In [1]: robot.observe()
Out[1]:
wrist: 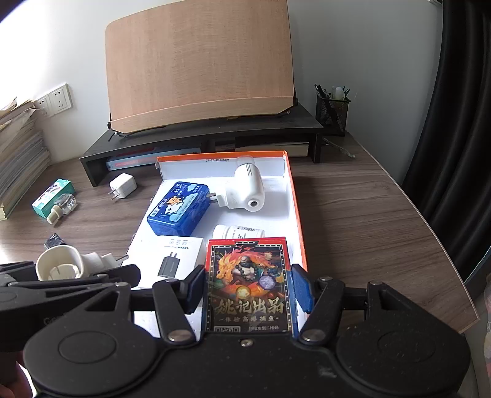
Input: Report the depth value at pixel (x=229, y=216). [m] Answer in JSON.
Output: {"answer_m": 0.327}
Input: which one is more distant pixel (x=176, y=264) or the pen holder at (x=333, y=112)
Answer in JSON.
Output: {"answer": "pen holder at (x=333, y=112)"}
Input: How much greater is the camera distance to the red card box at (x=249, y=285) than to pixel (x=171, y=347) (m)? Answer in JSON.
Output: {"answer_m": 0.076}
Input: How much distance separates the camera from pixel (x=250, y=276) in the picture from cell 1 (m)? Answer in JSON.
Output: {"answer_m": 0.132}
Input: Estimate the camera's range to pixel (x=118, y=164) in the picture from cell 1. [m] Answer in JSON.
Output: {"answer_m": 0.460}
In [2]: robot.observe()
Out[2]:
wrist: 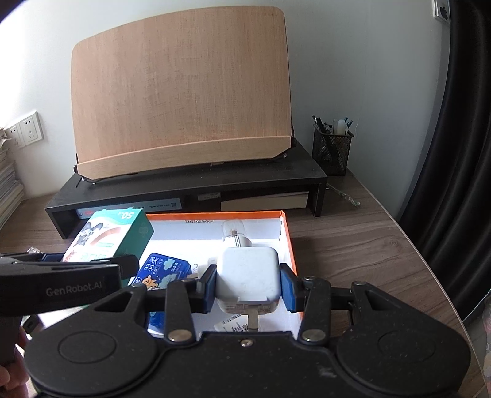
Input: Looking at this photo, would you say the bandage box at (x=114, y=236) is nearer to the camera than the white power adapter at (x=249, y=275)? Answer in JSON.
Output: {"answer": false}
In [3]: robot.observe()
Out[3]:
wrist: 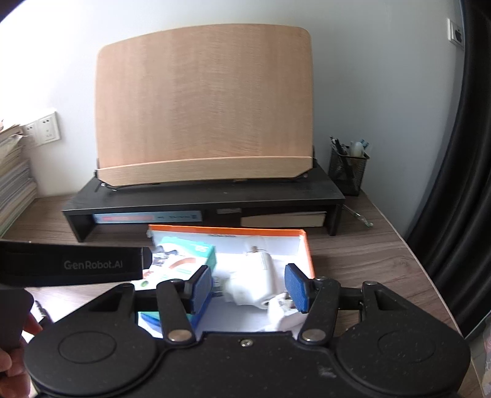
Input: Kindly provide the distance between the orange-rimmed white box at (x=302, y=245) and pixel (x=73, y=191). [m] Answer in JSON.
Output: {"answer_m": 0.639}
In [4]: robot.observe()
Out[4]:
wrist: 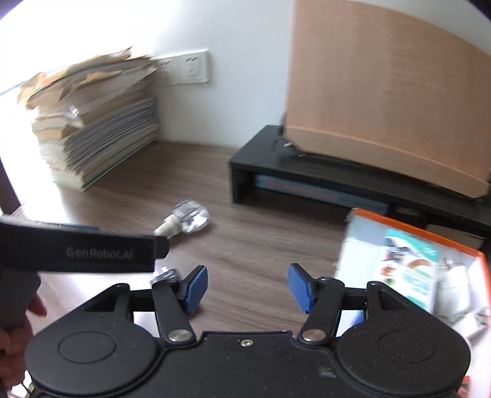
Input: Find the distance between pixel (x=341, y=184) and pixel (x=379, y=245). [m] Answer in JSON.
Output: {"answer_m": 0.104}
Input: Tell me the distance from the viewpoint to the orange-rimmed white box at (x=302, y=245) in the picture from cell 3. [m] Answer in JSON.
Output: {"answer_m": 0.308}
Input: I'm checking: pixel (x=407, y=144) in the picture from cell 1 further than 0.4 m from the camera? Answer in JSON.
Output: {"answer": true}
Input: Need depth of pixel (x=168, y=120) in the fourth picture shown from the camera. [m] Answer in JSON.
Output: {"answer_m": 0.581}
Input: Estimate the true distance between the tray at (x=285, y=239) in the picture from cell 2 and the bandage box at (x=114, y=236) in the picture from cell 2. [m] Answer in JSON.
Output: {"answer_m": 0.189}
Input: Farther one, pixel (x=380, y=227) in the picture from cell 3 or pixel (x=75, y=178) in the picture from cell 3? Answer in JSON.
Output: {"answer": "pixel (x=75, y=178) in the picture from cell 3"}
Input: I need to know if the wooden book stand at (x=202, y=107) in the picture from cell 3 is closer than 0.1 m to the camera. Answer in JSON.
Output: {"answer": false}
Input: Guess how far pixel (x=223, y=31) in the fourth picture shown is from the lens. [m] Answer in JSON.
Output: {"answer_m": 0.387}
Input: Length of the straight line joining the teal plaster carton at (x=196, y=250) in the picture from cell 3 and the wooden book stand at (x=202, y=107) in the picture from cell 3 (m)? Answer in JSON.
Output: {"answer_m": 0.232}
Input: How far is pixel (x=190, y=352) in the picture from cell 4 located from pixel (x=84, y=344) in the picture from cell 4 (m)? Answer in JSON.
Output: {"answer_m": 0.030}
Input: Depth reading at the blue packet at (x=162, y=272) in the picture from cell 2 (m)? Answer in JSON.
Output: {"answer_m": 0.246}
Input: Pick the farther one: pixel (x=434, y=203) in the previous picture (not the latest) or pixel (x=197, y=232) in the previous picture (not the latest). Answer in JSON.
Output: {"answer": "pixel (x=434, y=203) in the previous picture (not the latest)"}
